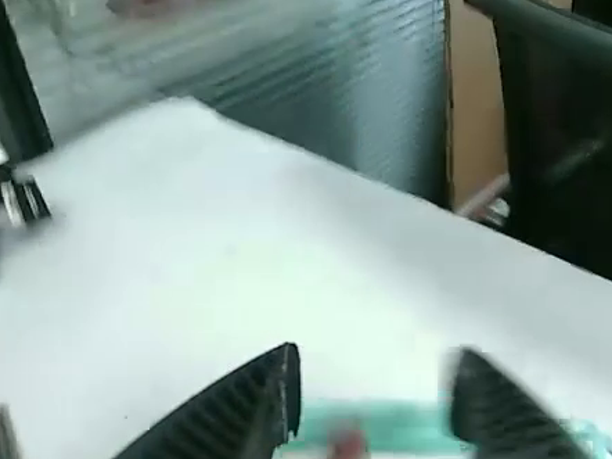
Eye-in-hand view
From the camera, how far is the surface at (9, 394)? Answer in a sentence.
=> That's 43.1 cm.
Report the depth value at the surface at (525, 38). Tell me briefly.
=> Close to 49.6 cm.
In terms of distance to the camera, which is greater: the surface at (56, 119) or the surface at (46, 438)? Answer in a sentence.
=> The surface at (56, 119), it's more distant.
